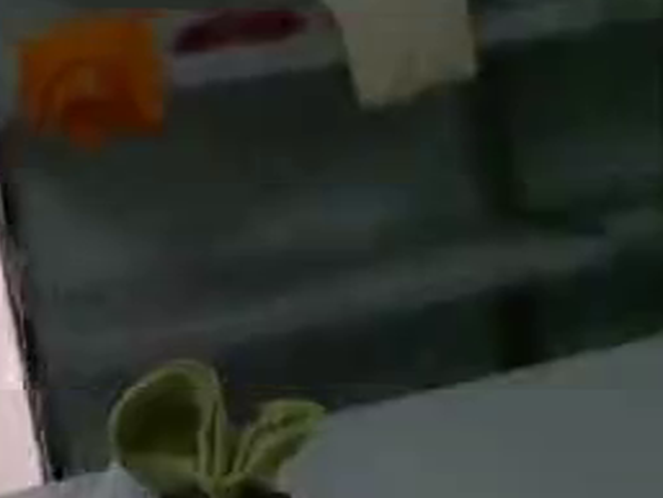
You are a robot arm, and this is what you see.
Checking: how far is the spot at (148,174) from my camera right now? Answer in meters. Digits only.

1.472

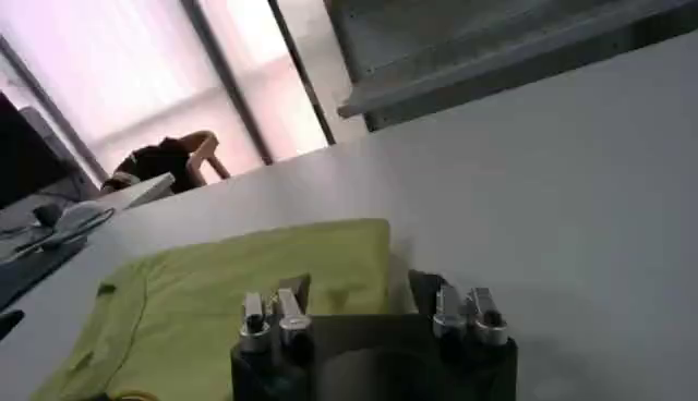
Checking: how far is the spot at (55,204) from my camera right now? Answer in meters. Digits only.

0.953

